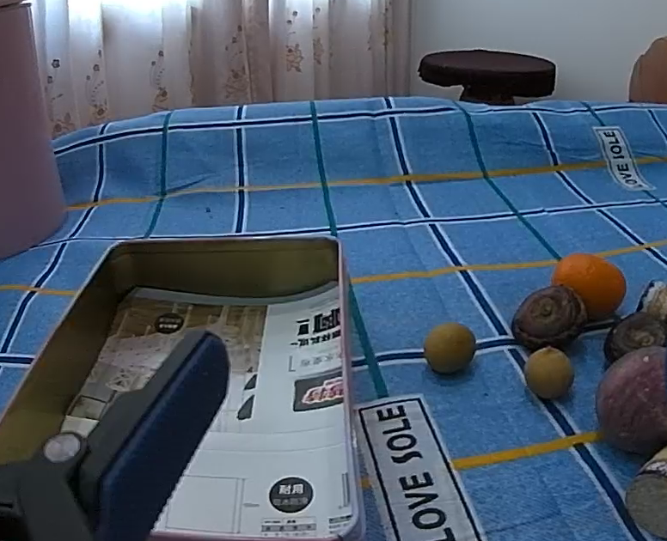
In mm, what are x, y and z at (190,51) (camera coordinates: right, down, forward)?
(-431, -596, 1369)

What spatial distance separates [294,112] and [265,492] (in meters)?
0.397

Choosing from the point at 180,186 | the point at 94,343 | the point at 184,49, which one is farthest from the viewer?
the point at 184,49

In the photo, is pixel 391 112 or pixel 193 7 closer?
pixel 391 112

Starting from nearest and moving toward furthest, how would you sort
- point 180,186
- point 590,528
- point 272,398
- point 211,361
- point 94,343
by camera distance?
point 211,361 < point 590,528 < point 272,398 < point 94,343 < point 180,186

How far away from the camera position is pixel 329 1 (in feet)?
6.211

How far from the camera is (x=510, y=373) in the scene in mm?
264

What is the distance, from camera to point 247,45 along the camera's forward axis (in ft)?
4.921

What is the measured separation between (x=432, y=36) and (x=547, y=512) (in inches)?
105.35

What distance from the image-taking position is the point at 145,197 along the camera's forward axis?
1.576 feet

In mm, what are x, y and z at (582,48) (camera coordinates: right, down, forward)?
(1192, -1070, 2176)

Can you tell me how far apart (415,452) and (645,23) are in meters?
2.569

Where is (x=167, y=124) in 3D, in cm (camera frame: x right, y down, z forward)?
(-17.6, -14.2, 50.8)

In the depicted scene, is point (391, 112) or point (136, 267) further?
point (391, 112)

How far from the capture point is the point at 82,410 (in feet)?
0.814

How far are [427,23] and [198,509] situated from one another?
106.13 inches

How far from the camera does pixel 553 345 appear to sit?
26.6 cm

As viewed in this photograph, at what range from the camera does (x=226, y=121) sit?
1.662 ft

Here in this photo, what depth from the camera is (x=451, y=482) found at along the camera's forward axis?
20.9 centimetres

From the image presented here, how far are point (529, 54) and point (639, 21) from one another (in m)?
0.587

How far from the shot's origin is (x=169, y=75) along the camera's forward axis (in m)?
1.284

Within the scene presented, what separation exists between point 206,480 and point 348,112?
39.4cm
